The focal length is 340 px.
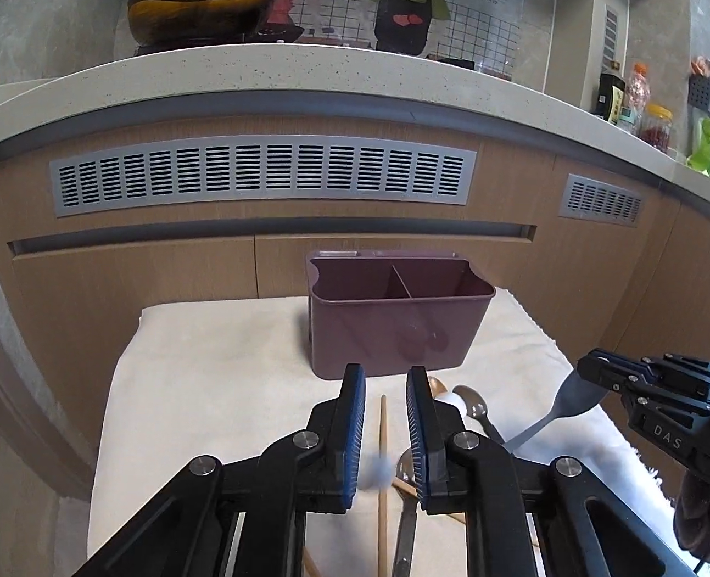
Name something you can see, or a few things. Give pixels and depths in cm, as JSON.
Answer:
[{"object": "grey spoon", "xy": [569, 397], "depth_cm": 22.1}]

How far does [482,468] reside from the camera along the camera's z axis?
6.6 centimetres

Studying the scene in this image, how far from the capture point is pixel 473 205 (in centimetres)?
45.6

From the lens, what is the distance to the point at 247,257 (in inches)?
17.02

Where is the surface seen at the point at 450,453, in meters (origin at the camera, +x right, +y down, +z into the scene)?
(0.024, 0.042, 0.077)

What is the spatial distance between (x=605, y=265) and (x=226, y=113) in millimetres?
762

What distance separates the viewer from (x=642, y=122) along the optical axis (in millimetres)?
618

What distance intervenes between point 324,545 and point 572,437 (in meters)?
0.27

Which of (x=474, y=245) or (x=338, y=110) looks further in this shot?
(x=474, y=245)

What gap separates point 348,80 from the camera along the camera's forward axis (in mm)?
316

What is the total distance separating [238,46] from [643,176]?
0.76 metres

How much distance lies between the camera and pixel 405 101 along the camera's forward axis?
1.180 ft

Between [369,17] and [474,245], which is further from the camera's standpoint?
[369,17]

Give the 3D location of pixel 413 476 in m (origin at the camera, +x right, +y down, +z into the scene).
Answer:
(0.047, 0.159, 0.251)

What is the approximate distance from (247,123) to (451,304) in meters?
0.30

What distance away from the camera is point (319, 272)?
0.32 meters

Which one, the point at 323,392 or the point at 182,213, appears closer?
the point at 323,392

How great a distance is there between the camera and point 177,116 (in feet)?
1.03
